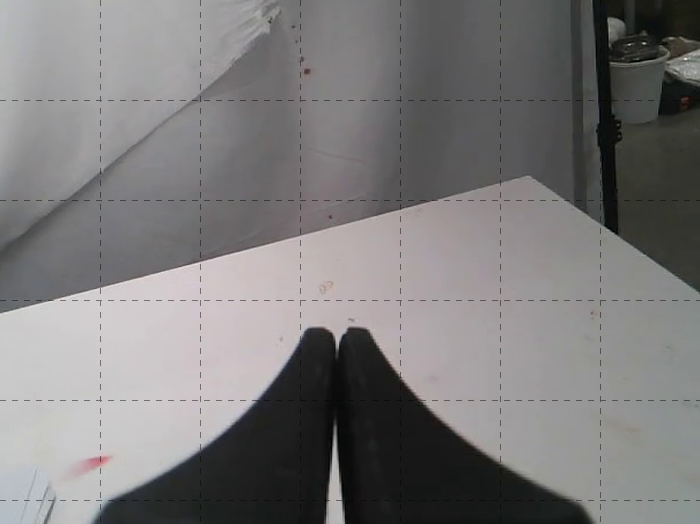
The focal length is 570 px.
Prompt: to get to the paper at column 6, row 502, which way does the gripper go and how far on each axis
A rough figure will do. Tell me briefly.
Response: To get to the paper at column 6, row 502: 0.22m to the left, 0.23m down and 0.21m forward.

